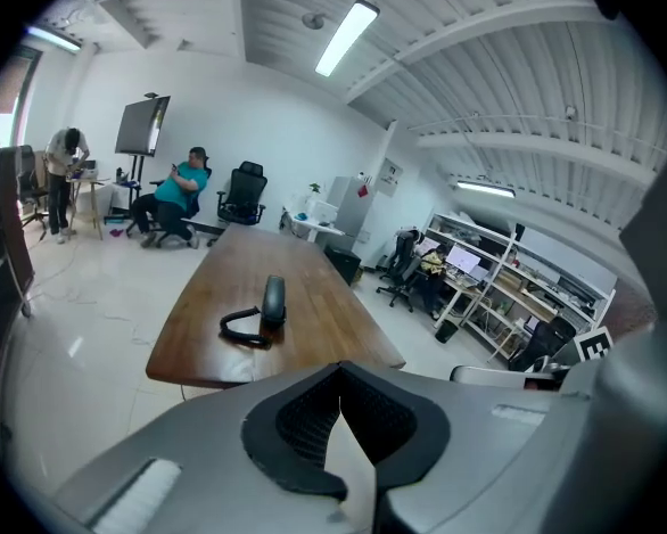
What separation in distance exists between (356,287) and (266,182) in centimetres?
192.8

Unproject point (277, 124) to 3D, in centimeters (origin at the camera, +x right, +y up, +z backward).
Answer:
(-75.3, 191.8, -185.5)

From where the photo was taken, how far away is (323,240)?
94.20 inches

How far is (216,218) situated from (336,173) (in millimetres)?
1888

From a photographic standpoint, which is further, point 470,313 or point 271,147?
point 470,313

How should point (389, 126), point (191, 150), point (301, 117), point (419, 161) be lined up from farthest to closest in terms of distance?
1. point (419, 161)
2. point (389, 126)
3. point (301, 117)
4. point (191, 150)

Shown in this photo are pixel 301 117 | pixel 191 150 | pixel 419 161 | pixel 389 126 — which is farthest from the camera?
pixel 419 161

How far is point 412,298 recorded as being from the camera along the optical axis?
283.9 centimetres

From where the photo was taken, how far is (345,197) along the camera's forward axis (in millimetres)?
2173

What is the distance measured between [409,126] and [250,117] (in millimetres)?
2417

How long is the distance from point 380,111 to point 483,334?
394.1 cm

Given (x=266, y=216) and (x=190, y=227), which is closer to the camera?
(x=190, y=227)

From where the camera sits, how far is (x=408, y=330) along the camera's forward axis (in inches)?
73.07

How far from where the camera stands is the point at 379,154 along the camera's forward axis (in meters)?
2.47

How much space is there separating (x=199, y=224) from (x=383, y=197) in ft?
9.53

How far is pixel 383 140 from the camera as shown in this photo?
2425 mm

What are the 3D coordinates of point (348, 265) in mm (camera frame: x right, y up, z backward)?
(190, 14, -2102)

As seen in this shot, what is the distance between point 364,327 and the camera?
501 millimetres

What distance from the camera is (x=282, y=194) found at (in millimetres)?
2311

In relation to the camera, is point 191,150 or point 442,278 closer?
point 191,150

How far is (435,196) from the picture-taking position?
322.3cm

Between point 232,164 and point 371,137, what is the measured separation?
2.13 m

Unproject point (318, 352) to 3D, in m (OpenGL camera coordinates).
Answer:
(-0.034, -0.188, -0.351)
